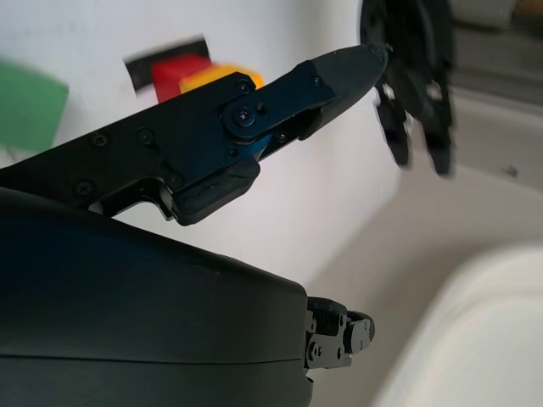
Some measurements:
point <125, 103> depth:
11.4 inches
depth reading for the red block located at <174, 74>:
11.0 inches
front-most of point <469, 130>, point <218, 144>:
point <218, 144>
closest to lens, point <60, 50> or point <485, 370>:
point <60, 50>
